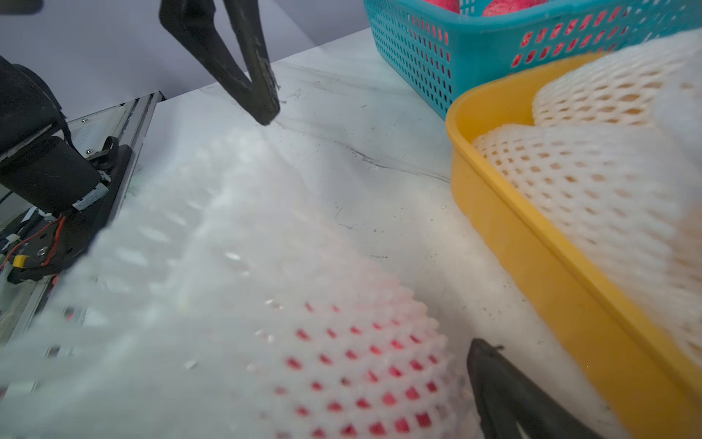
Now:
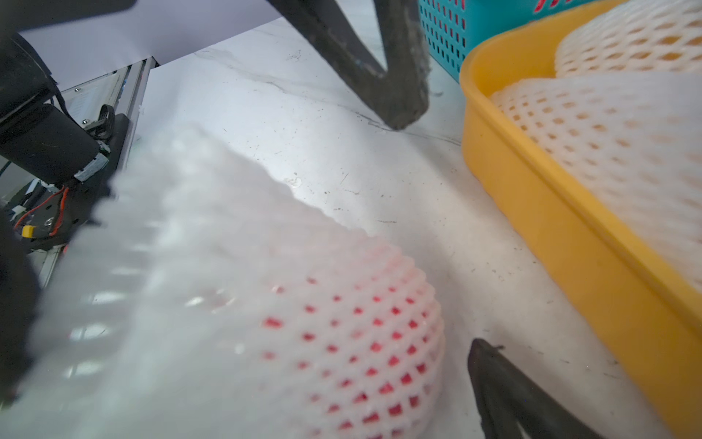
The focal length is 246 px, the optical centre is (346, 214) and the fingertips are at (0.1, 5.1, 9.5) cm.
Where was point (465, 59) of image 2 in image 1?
[452, 105]
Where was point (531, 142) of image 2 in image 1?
[511, 187]
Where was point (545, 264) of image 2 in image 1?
[533, 303]
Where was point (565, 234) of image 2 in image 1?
[548, 275]
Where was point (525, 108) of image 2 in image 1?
[506, 154]
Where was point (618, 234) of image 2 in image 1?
[593, 279]
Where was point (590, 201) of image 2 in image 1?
[566, 246]
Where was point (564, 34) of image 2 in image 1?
[539, 87]
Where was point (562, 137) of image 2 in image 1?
[539, 184]
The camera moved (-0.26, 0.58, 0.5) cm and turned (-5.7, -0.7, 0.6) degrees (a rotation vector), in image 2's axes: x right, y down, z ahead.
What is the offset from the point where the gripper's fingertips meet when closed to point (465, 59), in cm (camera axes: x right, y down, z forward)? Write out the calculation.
Match in image 1: (452, 105)
Lens distortion: small, but non-square pixels can throw off triangulation
Estimated depth ≈ 15.8 cm
Right of the camera ≈ 7.7 cm
Down from the camera ≈ -9.3 cm
Offset = (right, down, depth) - fingertips = (7.7, -9.3, 15.8) - (0.1, 5.1, 9.5) = (7.6, -14.4, 6.3) cm
If I closed now, would that point be between the fingertips? no
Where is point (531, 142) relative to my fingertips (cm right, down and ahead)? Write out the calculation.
Match in image 1: (511, 187)
Lens distortion: small, but non-square pixels can throw off triangulation
Estimated depth ≈ 11.0 cm
Right of the camera ≈ 8.3 cm
Down from the camera ≈ -3.0 cm
Offset = (right, down, depth) - fingertips = (8.3, -3.0, 11.0) - (0.1, 5.1, 9.5) = (8.2, -8.1, 1.5) cm
If I closed now, would that point be between the fingertips? no
